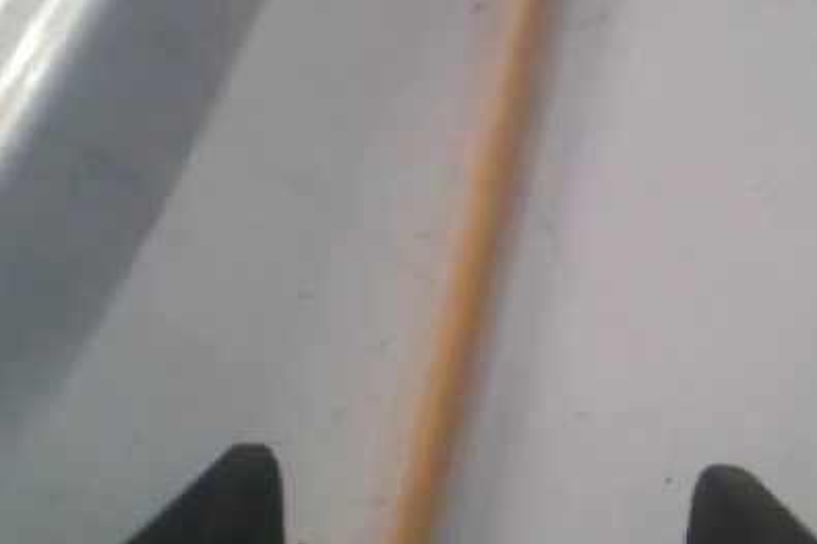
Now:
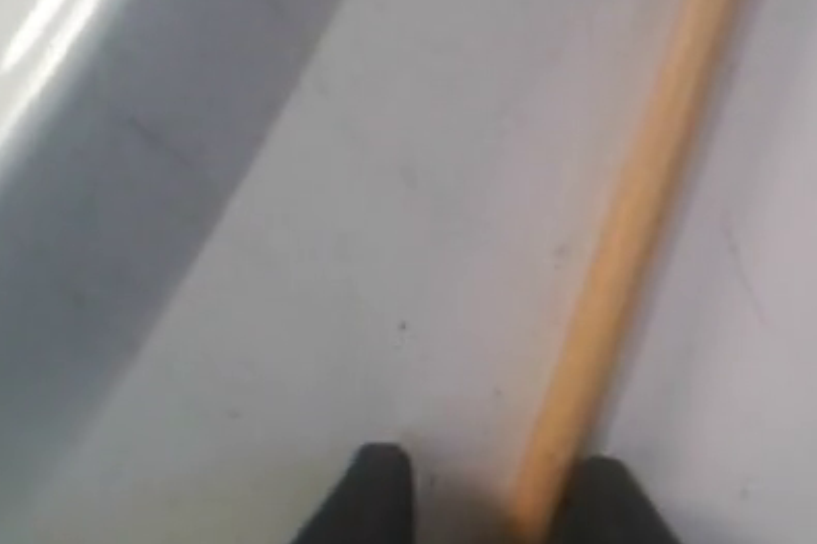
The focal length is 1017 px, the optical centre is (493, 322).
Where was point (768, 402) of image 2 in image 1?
[595, 410]
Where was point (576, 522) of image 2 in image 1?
moved
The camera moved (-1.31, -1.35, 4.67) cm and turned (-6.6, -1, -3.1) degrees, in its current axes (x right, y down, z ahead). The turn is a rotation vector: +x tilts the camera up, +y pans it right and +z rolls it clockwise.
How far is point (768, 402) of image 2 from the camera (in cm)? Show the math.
Match in image 1: (595, 410)
Lens distortion: small
With the camera's turn undone = (595, 410) rotated by (6.6, 1, 3.1) degrees = (611, 299)
Disparity in x = 611 - 768 = -157 px
Pixels from centre = 611 - 493 = 118 px
Depth = (focal length * move right - pixels from centre * move ahead) / disparity = (1017 * (-1.31) - 118 * 4.67) / (-157) = (-1332.27 - 551.06) / (-157) = -1883.33 / (-157) = 12.0 cm
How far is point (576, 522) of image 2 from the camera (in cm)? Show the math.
Match in image 1: it moved, so can't triangulate
Depth by eye ≈ 11.4 cm
